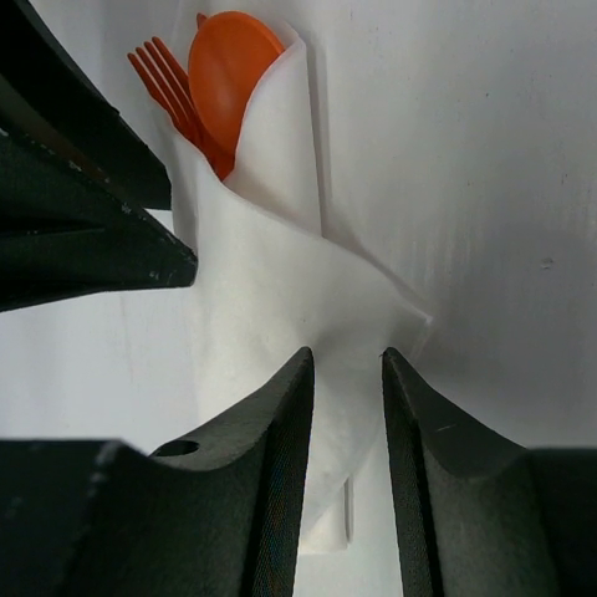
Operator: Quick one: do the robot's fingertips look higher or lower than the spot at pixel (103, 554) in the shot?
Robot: The robot's fingertips are higher in the shot.
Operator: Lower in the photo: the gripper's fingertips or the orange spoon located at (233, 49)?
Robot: In the photo, the gripper's fingertips appear lower than the orange spoon located at (233, 49).
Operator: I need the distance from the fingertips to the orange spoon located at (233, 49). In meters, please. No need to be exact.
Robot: Distance is 0.11 metres.
